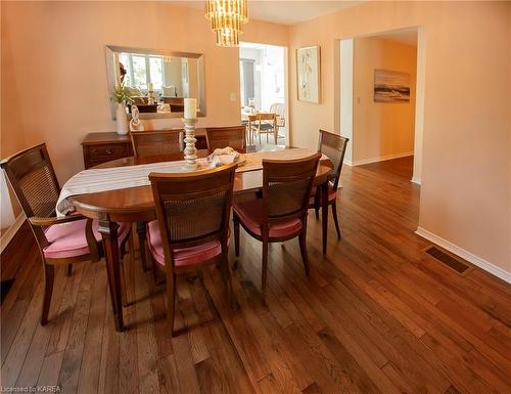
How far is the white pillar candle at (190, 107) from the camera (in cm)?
193.9
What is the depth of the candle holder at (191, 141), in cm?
212.3
